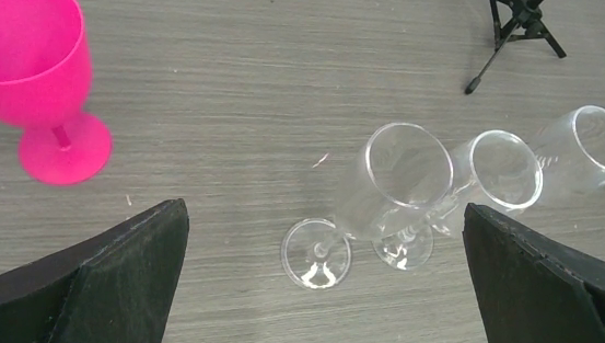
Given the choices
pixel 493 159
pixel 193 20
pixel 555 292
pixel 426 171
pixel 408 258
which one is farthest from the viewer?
pixel 193 20

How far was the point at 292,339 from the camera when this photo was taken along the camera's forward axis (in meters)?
0.415

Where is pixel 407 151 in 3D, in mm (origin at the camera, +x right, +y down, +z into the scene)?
(64, -12, 282)

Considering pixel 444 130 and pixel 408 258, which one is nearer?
pixel 408 258

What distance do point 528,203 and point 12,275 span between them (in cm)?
30.2

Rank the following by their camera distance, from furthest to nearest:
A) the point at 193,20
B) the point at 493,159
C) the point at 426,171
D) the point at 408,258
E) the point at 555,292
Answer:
1. the point at 193,20
2. the point at 408,258
3. the point at 493,159
4. the point at 426,171
5. the point at 555,292

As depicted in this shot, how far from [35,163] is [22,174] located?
14 millimetres

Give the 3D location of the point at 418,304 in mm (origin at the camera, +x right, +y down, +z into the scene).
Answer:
(112, 127, 452)

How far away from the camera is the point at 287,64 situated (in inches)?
20.79

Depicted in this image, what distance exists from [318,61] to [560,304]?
47.9cm

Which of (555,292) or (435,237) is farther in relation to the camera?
(435,237)

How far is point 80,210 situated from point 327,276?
225mm

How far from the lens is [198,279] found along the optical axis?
41.7cm

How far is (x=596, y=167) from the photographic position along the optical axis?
338 mm

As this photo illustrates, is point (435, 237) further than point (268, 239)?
Yes

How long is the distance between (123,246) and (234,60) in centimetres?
43.0

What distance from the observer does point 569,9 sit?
68.7 centimetres

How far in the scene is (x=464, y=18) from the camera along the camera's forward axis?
0.625 metres

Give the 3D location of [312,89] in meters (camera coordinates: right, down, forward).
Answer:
(0.012, -0.091, 0.522)

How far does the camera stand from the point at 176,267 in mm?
143

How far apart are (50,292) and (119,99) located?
0.418 metres

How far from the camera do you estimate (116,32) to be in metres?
0.496

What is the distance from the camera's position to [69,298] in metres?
0.086
